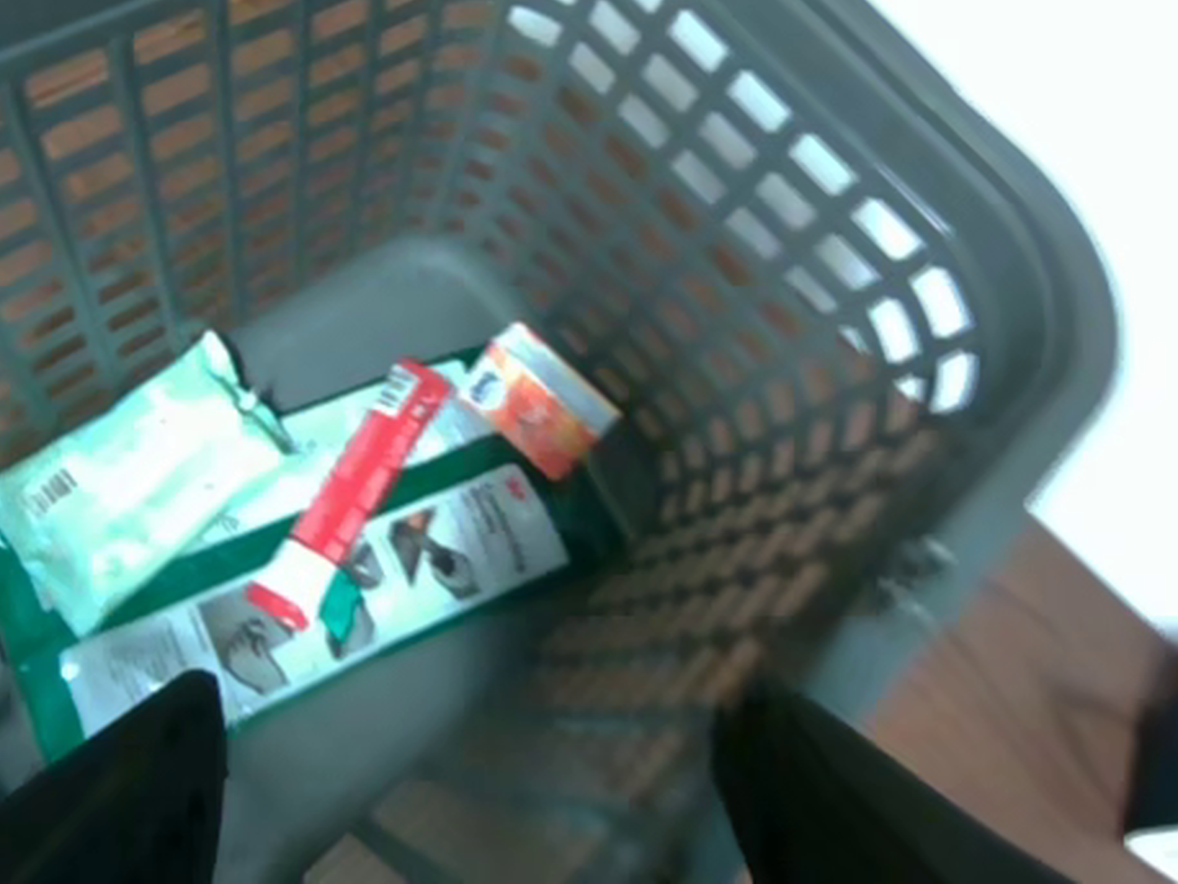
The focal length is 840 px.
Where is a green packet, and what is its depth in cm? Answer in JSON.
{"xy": [483, 532], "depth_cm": 43.6}
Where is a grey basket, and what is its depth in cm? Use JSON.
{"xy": [351, 158], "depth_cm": 39.8}
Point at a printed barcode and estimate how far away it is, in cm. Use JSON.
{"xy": [55, 488], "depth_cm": 38.1}
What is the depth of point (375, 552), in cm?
41.7
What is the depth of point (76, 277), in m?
0.327
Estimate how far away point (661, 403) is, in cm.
45.7
